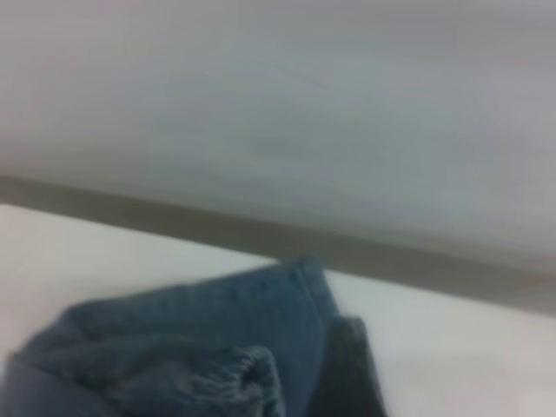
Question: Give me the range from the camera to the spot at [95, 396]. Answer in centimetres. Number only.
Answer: 45.8

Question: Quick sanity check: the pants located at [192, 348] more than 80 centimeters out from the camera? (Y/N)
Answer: N

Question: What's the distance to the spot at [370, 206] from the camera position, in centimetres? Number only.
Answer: 54.9

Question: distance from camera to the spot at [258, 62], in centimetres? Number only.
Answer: 41.8

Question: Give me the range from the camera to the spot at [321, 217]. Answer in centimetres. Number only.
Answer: 59.1

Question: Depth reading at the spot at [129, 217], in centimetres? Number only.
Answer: 63.6

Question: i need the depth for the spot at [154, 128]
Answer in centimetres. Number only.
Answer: 52.1

